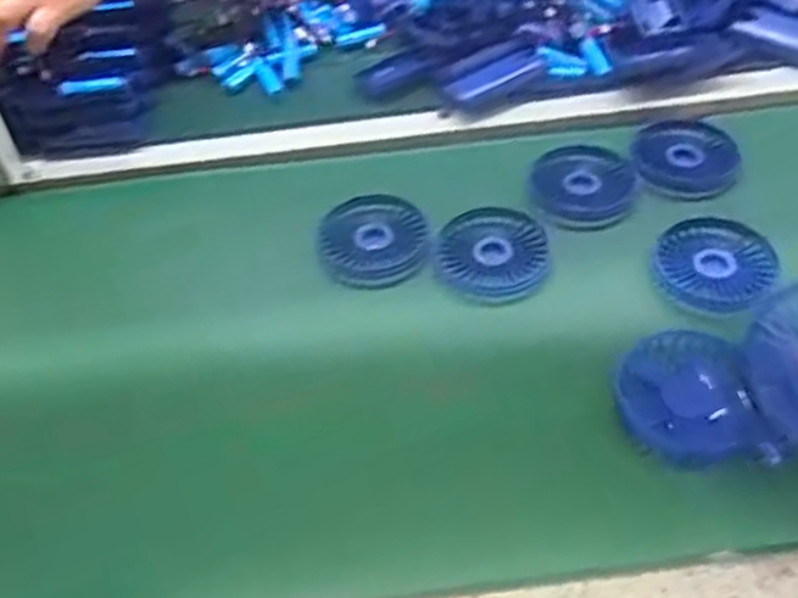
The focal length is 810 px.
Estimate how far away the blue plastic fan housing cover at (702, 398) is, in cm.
52.1
